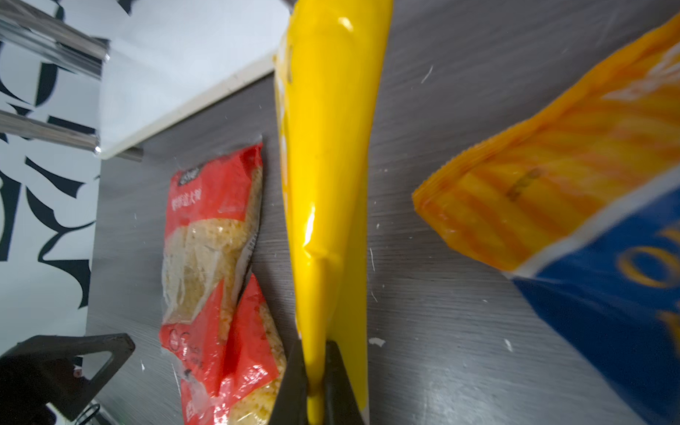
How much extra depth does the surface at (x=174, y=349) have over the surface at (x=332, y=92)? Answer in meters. 0.192 m
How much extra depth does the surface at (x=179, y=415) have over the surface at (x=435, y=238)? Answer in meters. 0.141 m
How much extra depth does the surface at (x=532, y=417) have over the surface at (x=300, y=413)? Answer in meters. 0.079 m
